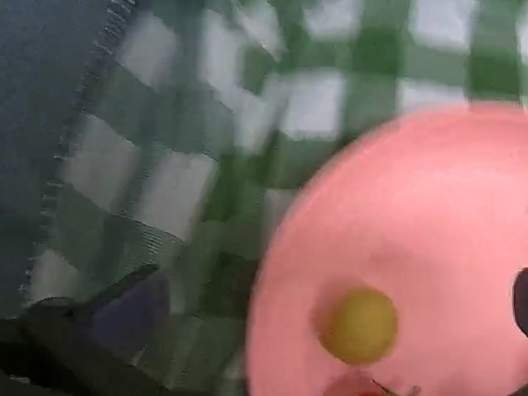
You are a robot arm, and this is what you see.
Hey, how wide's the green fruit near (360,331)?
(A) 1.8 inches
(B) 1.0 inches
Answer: B
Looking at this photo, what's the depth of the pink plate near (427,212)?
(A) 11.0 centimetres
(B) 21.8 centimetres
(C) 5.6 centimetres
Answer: B
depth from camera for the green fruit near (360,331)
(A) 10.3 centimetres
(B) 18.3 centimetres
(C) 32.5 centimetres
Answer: B
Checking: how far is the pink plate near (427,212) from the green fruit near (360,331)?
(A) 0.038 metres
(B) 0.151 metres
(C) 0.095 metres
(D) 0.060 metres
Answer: D
